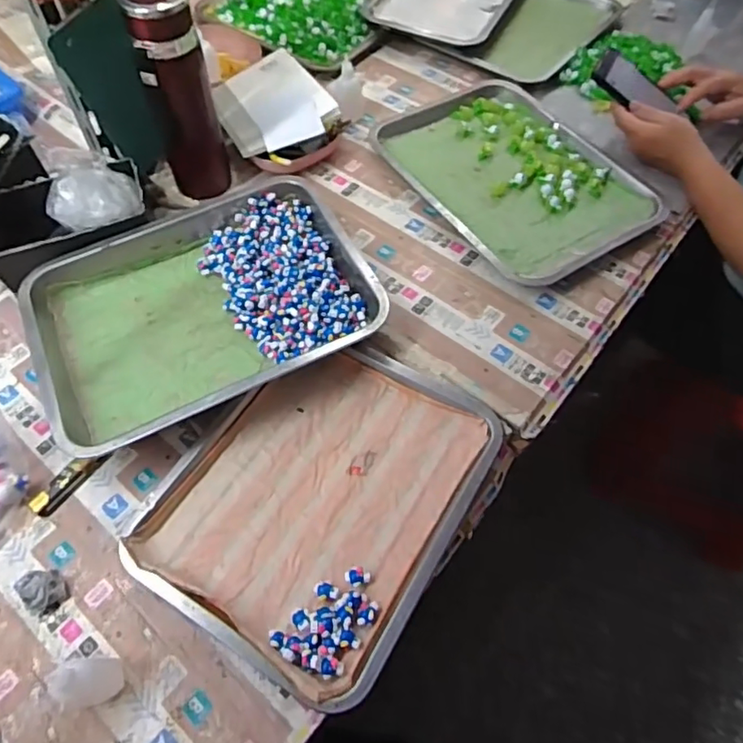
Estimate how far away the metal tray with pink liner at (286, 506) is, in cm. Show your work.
Opposite edges: (422, 373), (222, 644)
Real span ≈ 32.7 cm
Span in pixels = √((422 − 222)² + (644 − 373)²) = 337 px
Focal length ≈ 570 px
Depth = focal length × real span / span in pixels = 570 × 32.7 / 337 = 55.3 cm
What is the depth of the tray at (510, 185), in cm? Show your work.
Opposite edges: (372, 137), (667, 213)
Real span ≈ 40.4 cm
Span in pixels = √((667 − 372)² + (213 − 137)²) = 305 px
Depth = focal length × real span / span in pixels = 570 × 40.4 / 305 = 75.5 cm
